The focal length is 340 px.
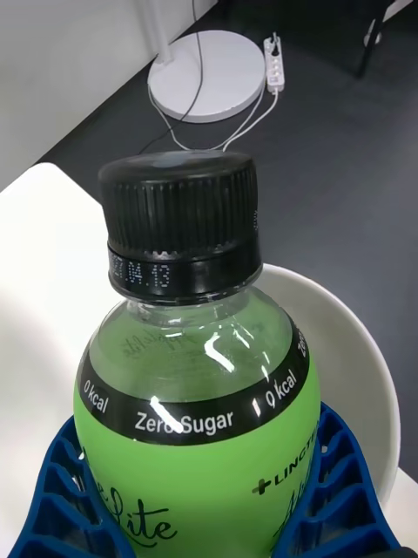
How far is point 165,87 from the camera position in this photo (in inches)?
64.75

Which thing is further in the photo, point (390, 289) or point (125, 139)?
point (125, 139)

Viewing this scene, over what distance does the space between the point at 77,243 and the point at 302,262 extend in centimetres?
90.2

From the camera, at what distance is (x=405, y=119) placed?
4.793ft

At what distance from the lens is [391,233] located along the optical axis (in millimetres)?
1267

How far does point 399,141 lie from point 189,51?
1106 millimetres

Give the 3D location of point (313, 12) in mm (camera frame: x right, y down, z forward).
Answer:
(577, -1433, 1800)

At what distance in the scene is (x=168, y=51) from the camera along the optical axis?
168.0 centimetres

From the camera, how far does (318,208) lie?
1343 mm

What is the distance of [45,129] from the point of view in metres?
1.548

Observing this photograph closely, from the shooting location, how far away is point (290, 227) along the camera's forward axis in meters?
1.327

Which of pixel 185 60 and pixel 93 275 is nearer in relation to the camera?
pixel 93 275

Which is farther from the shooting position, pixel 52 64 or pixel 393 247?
pixel 52 64

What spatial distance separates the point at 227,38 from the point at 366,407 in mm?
1980

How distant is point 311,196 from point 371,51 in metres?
0.782

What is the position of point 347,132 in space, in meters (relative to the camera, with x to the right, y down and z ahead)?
(0.616, -0.644, 1.468)

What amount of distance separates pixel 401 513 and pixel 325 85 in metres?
1.726

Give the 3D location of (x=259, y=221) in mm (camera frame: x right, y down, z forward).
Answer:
(215, -240, 1354)

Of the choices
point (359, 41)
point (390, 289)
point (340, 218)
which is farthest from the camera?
point (359, 41)

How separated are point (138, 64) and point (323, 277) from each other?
55.93 inches

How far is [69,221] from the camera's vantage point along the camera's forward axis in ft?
1.925

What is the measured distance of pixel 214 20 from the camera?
6.128ft

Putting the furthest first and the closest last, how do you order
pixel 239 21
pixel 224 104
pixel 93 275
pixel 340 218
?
pixel 239 21 > pixel 224 104 > pixel 340 218 > pixel 93 275
